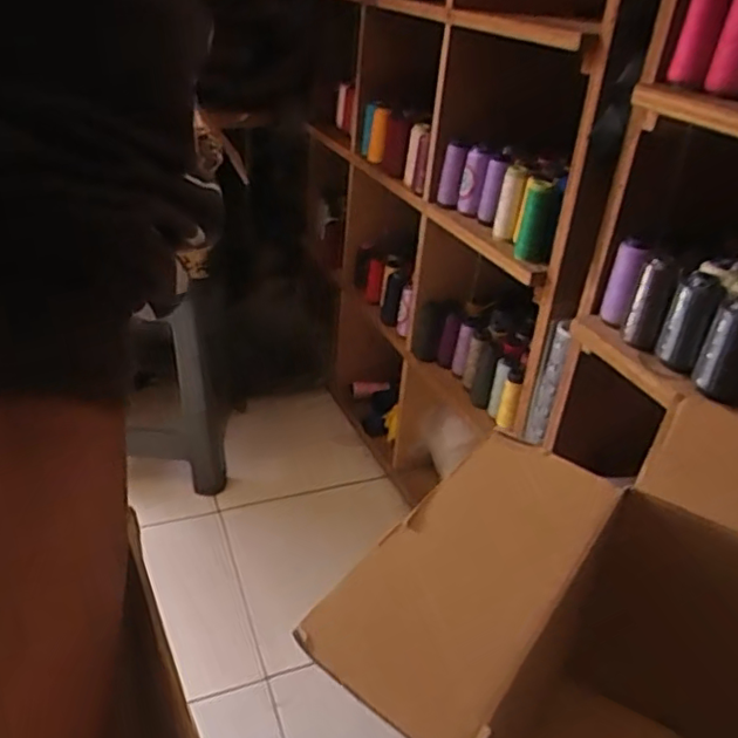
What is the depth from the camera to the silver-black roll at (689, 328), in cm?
76.1
